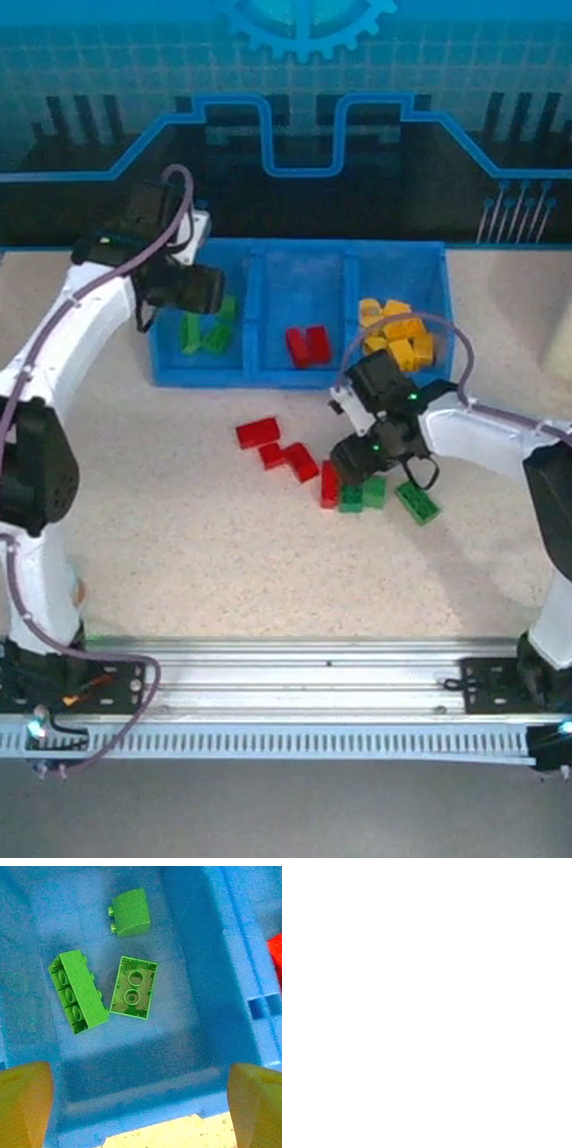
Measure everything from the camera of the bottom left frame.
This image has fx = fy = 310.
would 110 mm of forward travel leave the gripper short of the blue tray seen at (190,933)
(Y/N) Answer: Y.
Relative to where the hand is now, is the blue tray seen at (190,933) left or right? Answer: Right.
